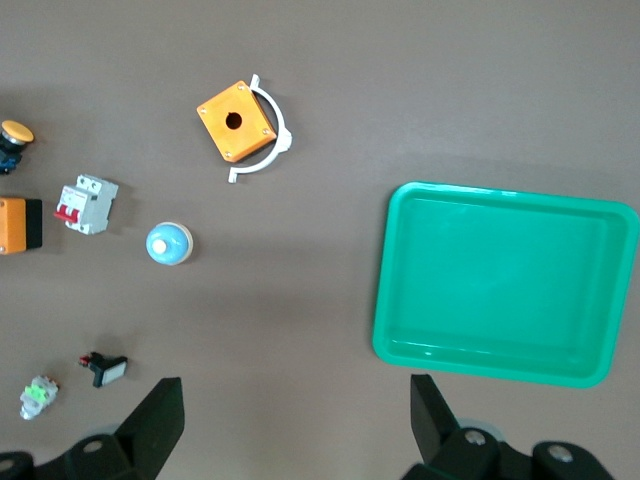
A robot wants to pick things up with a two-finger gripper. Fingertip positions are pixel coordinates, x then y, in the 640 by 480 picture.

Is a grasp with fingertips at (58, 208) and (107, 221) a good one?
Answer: Yes

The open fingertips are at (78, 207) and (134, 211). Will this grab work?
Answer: No

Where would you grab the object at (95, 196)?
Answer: [[74, 231], [93, 173]]

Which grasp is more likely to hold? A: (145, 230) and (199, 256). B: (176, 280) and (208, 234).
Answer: A

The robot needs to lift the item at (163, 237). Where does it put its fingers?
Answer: [[163, 216], [181, 268]]

